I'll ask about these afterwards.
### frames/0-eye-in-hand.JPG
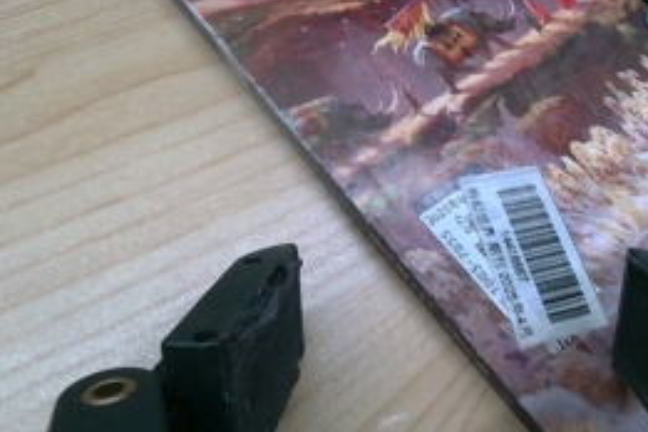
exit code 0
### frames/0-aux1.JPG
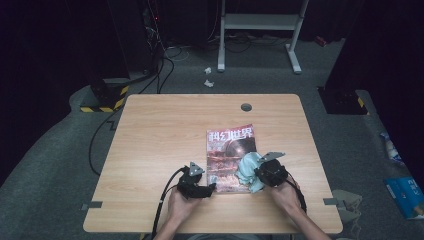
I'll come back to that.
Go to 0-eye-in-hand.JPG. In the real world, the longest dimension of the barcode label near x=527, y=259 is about four centimetres.
